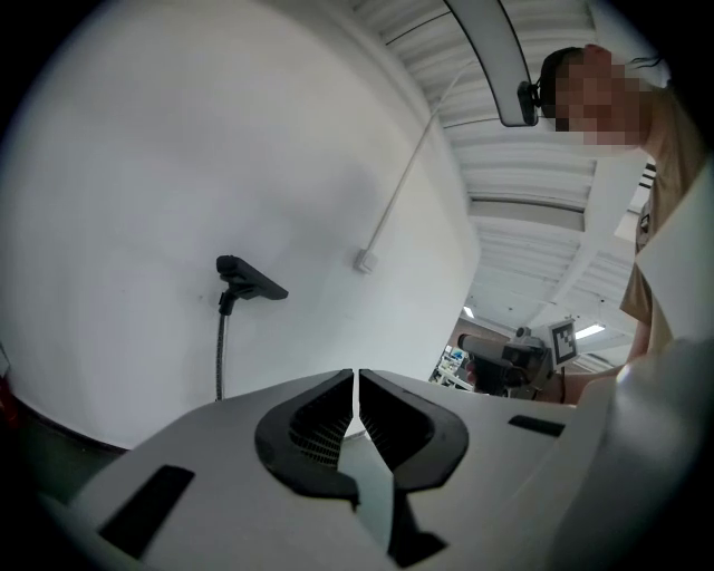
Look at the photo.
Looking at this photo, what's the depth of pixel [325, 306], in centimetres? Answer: Pixel [325, 306] sits about 70.4 centimetres away.
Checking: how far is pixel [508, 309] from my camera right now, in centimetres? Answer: About 334.6 centimetres from the camera.
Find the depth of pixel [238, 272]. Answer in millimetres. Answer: 320 millimetres or so.
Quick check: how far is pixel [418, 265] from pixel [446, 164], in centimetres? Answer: Approximately 85.8 centimetres.
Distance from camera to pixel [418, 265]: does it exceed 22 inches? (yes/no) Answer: yes
